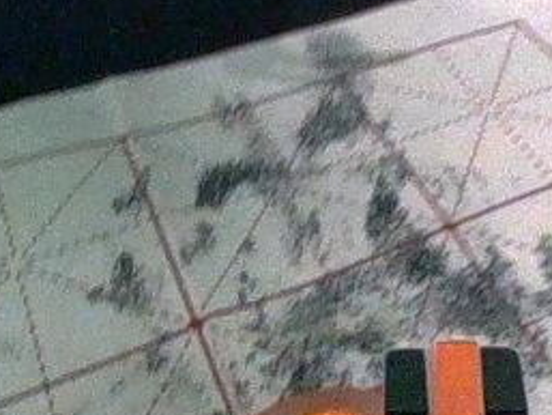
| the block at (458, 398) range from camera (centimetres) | 15.3 |
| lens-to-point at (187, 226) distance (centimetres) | 32.6 |
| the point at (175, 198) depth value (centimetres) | 33.6 |
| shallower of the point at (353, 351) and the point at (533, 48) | point at (353, 351) |
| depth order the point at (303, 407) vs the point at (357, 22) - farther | point at (357, 22) |
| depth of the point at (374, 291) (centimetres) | 30.0 |
